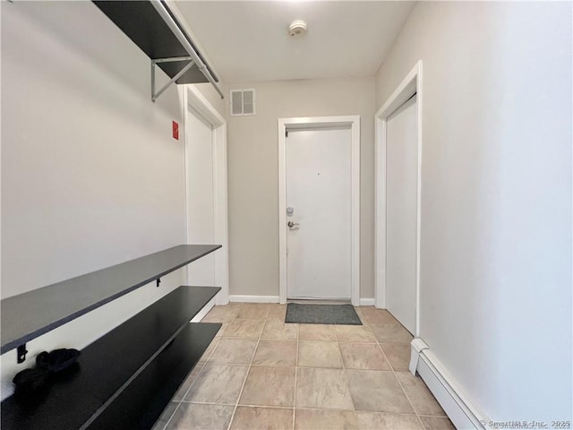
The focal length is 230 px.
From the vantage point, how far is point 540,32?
74 centimetres

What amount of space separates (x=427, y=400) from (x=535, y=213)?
3.72 ft

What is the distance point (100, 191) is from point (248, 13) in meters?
1.56

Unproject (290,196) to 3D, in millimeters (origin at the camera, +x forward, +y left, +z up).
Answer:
(2615, -46, 210)

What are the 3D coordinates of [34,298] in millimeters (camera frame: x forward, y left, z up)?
(644, 712, -236)

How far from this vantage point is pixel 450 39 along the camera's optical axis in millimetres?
1196

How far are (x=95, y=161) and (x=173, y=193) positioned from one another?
0.57 m

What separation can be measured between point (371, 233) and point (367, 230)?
48 millimetres

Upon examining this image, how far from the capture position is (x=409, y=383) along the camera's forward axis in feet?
4.50

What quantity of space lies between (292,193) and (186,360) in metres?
1.83

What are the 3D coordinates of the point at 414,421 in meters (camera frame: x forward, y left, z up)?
(1.12, -0.63, -1.02)

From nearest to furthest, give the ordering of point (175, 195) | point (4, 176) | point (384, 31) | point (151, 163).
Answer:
point (4, 176), point (151, 163), point (175, 195), point (384, 31)

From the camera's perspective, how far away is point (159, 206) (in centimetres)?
135

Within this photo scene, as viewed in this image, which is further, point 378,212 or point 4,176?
point 378,212

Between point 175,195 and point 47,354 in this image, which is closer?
point 47,354

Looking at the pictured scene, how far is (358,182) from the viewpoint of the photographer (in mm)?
2455

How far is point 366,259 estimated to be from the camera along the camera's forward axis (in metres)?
2.50

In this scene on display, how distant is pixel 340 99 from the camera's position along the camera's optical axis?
246 centimetres

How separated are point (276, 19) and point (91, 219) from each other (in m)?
1.77

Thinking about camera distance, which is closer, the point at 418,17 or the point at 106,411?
the point at 106,411

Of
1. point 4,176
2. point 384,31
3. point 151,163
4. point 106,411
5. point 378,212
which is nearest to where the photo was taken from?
point 4,176

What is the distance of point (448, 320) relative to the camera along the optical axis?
1231 millimetres

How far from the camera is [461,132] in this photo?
1123 mm
